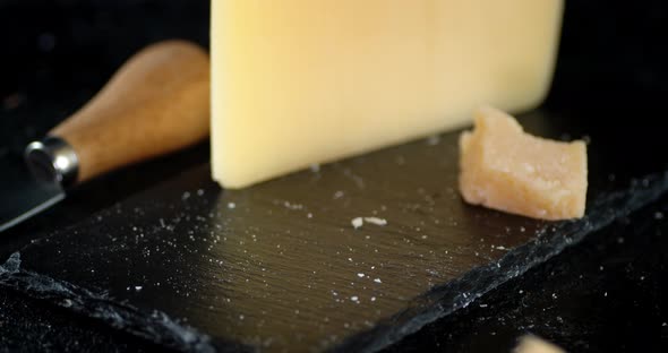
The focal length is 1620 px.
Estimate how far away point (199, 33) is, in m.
0.62
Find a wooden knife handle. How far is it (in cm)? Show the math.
Position in the image: (142, 110)
Edge pixels: (76, 157), (208, 62)
Apparent size = sqrt((208 - 76)^2 + (157 - 62)^2) = 163 px
Physical size ≈ 4.8 cm
Distance = focal length * physical size / apparent size = 1620 * 4.8 / 163 = 47.7 cm
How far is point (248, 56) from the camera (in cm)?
43.6
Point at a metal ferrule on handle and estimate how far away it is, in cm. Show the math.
Position in the image: (53, 161)
Edge pixels: (27, 146), (76, 174)
Apparent size = sqrt((76 - 27)^2 + (174 - 146)^2) = 56 px
Physical size ≈ 1.6 cm
Distance = focal length * physical size / apparent size = 1620 * 1.6 / 56 = 46.3 cm
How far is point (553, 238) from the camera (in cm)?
42.3
